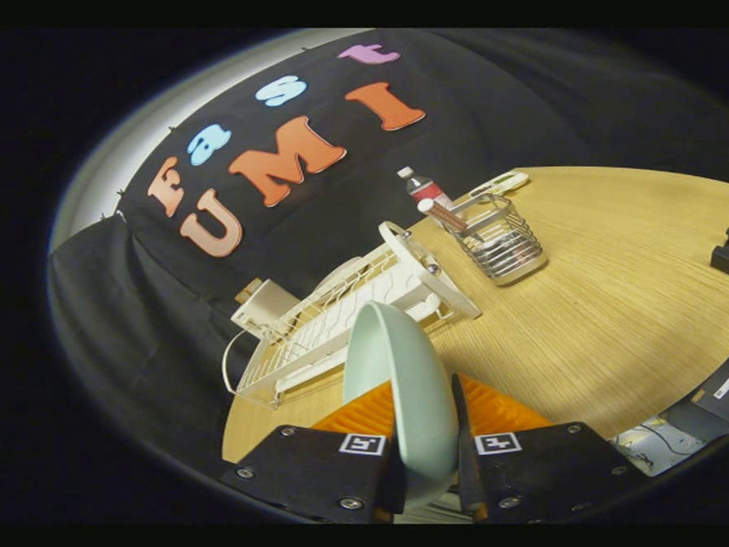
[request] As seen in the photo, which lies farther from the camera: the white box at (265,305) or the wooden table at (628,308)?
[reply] white box
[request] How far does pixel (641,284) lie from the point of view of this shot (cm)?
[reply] 12.8
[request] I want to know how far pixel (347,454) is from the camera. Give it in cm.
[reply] 6.2
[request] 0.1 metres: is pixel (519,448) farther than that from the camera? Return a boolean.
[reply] False
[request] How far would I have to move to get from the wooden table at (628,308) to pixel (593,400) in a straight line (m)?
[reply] 0.094
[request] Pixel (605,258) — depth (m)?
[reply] 0.186
